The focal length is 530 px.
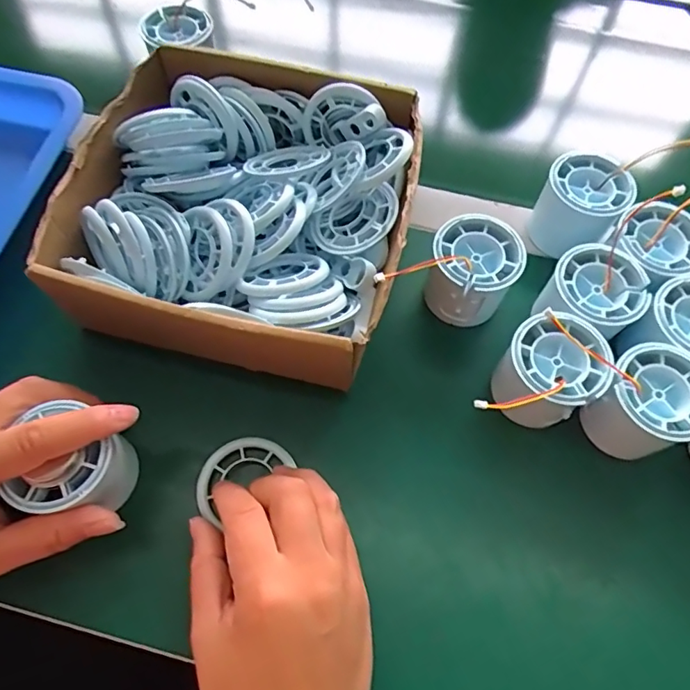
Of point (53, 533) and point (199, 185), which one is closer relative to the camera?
point (53, 533)

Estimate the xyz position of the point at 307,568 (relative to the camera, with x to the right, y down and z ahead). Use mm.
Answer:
(-17, 101, 241)

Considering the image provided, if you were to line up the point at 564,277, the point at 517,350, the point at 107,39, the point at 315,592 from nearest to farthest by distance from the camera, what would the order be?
the point at 315,592 < the point at 517,350 < the point at 564,277 < the point at 107,39

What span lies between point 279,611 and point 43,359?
0.228m

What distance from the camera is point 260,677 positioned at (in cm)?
22.7

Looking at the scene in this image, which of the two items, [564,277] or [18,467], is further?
[564,277]

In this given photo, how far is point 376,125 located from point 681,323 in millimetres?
222

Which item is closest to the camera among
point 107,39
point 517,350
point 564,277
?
point 517,350

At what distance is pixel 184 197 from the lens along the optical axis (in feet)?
1.133

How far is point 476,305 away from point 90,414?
225 mm

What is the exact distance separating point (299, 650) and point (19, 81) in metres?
0.432

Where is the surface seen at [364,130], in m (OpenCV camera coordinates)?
(0.013, -0.142, 0.351)

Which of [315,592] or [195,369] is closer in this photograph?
[315,592]

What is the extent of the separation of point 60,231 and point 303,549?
9.17 inches

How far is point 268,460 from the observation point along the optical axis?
0.310 m

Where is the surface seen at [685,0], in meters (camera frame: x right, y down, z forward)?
(0.392, -0.397, 0.613)

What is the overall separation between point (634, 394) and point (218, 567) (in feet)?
0.785

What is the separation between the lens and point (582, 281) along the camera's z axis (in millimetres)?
326

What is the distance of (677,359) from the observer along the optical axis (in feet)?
0.975

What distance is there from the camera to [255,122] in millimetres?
368

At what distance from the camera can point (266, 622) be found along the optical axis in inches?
8.91

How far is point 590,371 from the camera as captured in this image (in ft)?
0.966

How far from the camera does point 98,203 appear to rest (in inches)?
12.02
